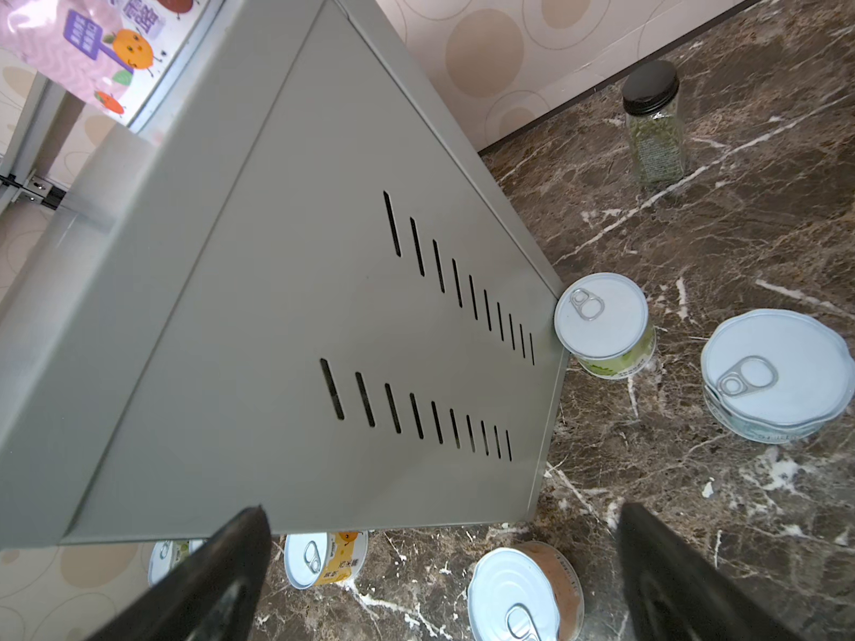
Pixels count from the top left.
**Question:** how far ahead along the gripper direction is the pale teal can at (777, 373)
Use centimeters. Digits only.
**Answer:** 12.7

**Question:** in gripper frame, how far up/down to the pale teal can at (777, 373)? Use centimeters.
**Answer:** 4.5 down

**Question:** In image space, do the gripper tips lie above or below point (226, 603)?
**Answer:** above

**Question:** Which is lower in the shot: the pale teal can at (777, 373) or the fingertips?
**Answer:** the fingertips

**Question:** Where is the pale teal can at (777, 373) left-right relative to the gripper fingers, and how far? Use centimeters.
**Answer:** 21.6 to the right

